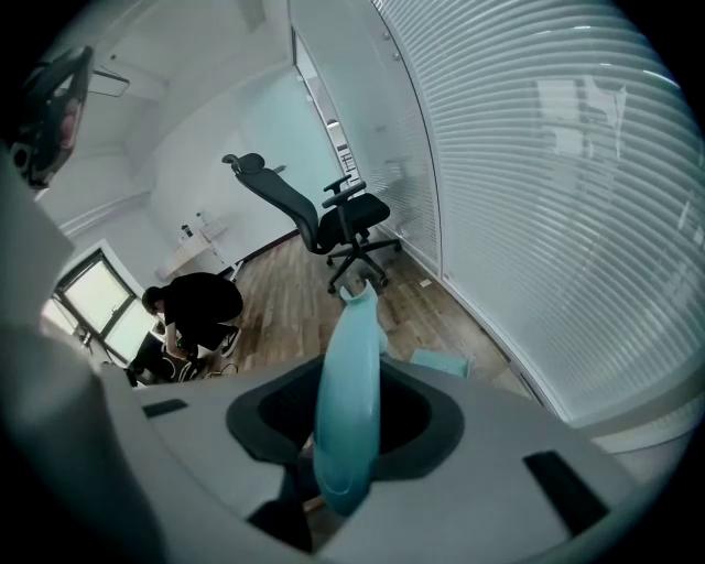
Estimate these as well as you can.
pixel (250,307)/pixel (328,171) farther from lens: Pixel (328,171).
pixel of the black office chair: (329,218)
further back: pixel (274,176) or pixel (409,194): Pixel (274,176).
